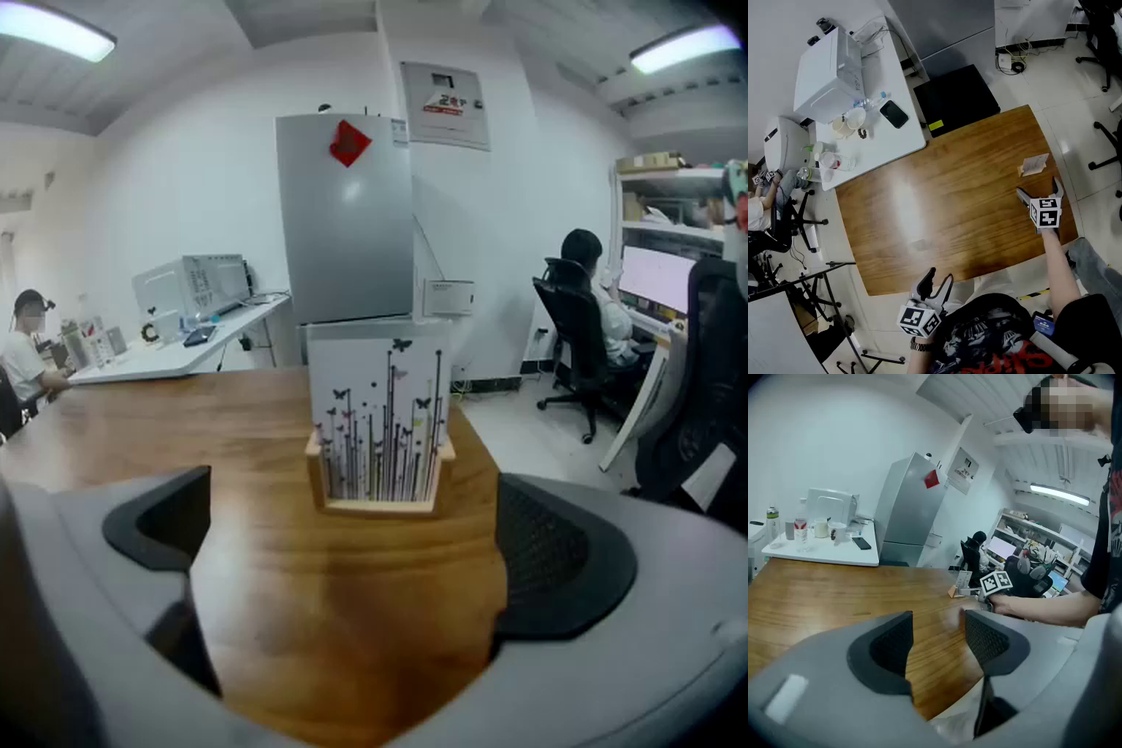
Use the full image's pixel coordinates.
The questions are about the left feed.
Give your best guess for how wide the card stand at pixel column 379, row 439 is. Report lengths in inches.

3.7in

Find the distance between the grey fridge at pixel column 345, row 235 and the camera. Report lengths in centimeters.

79.0cm

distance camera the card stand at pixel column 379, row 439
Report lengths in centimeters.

15.2cm

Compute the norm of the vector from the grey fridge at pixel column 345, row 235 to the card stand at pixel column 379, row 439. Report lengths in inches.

34.0in

